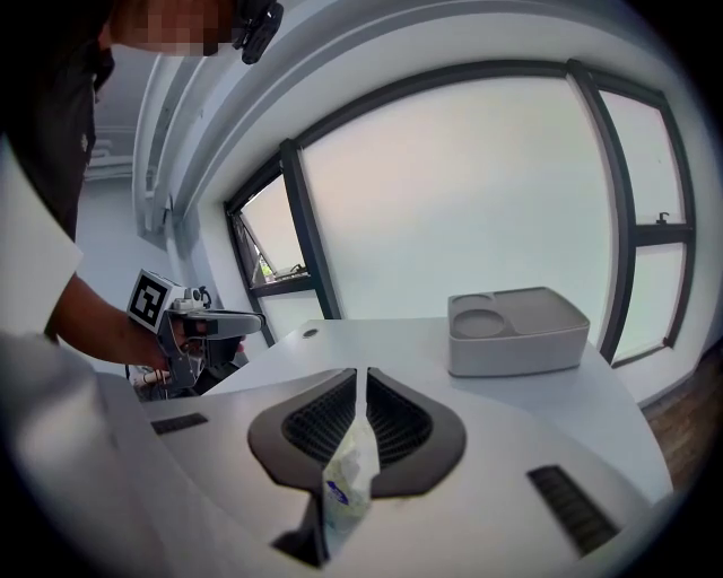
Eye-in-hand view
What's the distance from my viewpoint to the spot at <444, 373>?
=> 28.4 centimeters.
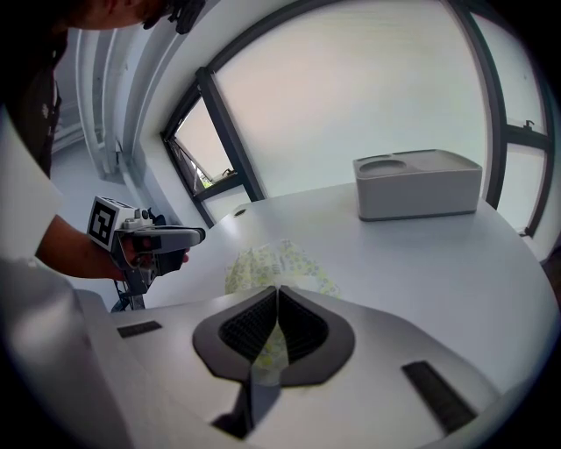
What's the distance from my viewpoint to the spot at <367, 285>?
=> 13.8 centimeters.
